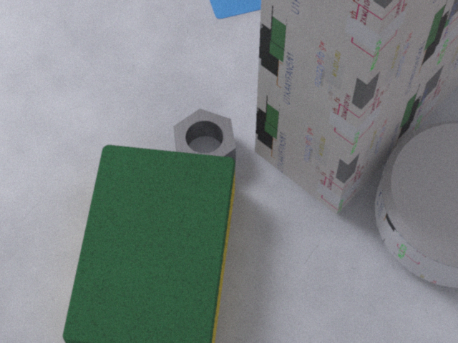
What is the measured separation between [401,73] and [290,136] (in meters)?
0.07

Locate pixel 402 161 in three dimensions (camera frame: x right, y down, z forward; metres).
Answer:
(0.089, -0.005, 0.470)

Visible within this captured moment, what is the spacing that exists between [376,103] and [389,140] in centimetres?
7.2

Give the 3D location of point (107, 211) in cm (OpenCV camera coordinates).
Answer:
(-6.1, 2.0, 46.1)

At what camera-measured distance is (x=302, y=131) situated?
1.489 ft

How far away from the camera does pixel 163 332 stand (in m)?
0.43

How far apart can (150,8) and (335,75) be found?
200 millimetres

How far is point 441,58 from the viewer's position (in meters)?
0.46

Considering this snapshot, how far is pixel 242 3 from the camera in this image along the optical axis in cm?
56.2

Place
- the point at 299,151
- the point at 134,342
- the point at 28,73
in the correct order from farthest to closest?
1. the point at 28,73
2. the point at 299,151
3. the point at 134,342

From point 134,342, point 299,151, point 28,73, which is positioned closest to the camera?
point 134,342

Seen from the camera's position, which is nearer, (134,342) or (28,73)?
(134,342)

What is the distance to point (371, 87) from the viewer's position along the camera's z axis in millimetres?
390

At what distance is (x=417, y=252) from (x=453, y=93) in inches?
4.79

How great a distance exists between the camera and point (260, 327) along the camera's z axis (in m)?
0.47

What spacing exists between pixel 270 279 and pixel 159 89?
134 mm

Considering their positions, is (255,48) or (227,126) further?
(255,48)

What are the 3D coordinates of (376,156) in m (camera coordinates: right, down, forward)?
(0.078, -0.008, 0.482)

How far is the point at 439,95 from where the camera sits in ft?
1.67

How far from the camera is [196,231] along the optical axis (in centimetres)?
45.6

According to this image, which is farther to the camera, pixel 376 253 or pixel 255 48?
pixel 255 48

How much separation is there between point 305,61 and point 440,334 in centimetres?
16.1

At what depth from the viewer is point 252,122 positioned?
522mm
